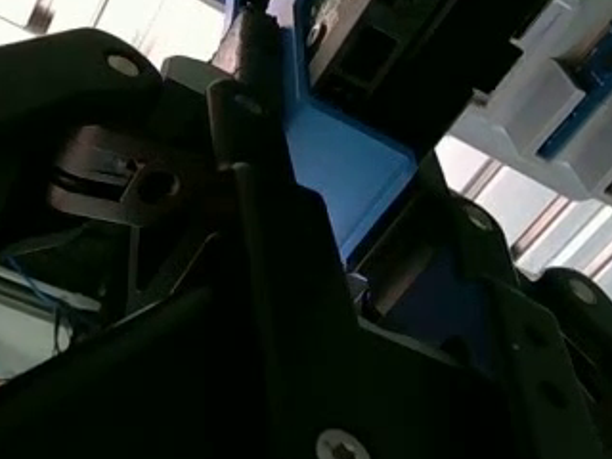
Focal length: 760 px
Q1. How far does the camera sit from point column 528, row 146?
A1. Roughly 29.9 centimetres from the viewpoint.

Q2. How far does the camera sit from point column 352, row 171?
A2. Roughly 12.4 centimetres from the viewpoint.

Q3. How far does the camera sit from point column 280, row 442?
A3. Roughly 6.5 centimetres from the viewpoint.

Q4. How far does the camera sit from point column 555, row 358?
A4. Roughly 9.3 centimetres from the viewpoint.

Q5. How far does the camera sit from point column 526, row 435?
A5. Roughly 8.0 centimetres from the viewpoint.

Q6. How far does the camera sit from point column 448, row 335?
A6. Roughly 10.6 centimetres from the viewpoint.

